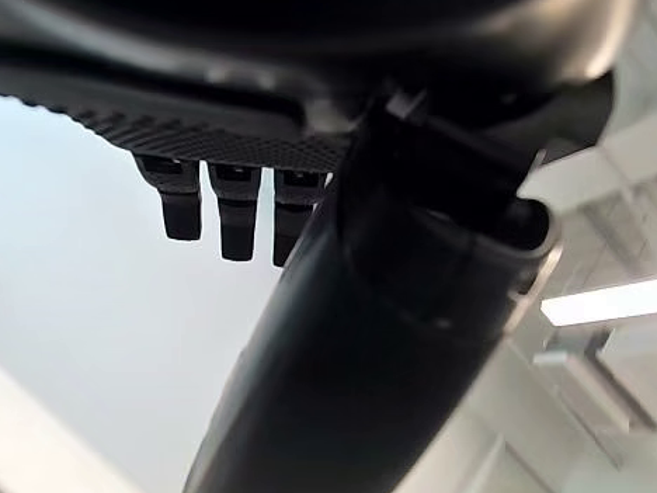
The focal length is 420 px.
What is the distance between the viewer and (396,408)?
64mm

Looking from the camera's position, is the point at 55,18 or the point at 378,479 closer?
the point at 55,18

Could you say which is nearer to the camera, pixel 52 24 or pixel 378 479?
pixel 52 24

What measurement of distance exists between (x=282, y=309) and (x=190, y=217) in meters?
0.09

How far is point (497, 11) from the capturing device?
0.05m

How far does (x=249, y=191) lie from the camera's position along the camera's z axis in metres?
0.13

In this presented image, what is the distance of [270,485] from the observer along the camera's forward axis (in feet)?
0.24

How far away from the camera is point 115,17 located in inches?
1.83

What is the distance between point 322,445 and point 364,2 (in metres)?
0.06

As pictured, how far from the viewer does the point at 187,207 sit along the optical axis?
13.9 centimetres

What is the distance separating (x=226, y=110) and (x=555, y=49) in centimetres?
4.2

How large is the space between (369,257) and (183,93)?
0.03 metres

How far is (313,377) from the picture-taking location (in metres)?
0.06

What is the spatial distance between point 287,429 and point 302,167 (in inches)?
1.99

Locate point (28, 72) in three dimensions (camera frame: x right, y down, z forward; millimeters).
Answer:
(-38, -22, 53)

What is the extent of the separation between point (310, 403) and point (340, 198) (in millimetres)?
32

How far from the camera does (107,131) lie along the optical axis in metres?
0.07

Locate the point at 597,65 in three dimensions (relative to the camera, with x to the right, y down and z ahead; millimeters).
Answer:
(35, -23, 57)

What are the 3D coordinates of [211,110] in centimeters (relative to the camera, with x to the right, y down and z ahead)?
(-1.7, -1.9, 6.1)

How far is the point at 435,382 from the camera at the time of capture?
0.205 feet
